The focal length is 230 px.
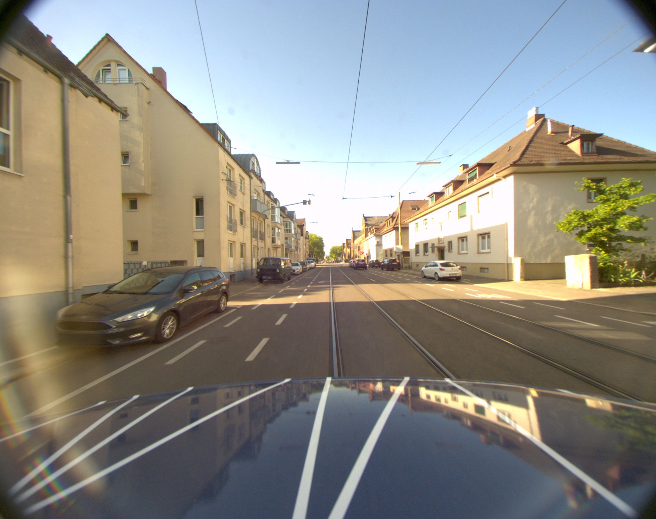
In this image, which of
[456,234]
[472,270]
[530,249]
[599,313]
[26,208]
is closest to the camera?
[26,208]

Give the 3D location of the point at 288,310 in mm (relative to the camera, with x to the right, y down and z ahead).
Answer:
(-1371, 1654, 7824)

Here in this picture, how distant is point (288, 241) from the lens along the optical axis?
4052cm

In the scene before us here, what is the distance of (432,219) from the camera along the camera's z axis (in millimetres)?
25417

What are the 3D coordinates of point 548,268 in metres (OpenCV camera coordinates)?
(13.43, 0.38, 14.10)

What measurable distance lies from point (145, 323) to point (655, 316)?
43.2ft

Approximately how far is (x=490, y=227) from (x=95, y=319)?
19.9m

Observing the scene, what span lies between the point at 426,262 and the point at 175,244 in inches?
972

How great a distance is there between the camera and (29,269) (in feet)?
17.6

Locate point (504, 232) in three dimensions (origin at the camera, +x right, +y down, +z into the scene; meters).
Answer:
(11.33, -1.90, 14.90)

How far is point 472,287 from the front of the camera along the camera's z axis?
563 inches

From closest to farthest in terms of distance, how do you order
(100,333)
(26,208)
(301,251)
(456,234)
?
(100,333)
(26,208)
(456,234)
(301,251)

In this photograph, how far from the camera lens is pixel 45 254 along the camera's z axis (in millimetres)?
5659

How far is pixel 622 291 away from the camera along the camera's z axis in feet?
32.7

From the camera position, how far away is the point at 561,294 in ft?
34.2

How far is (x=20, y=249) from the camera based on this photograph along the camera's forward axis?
205 inches

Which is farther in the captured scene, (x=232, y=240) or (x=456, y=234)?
(x=456, y=234)

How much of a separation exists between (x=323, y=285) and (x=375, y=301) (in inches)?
246

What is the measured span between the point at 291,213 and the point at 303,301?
128 feet

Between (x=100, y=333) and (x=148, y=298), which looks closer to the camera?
(x=100, y=333)

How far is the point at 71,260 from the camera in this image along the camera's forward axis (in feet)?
20.5

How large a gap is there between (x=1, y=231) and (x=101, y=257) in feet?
9.33

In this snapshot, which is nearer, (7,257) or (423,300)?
(7,257)
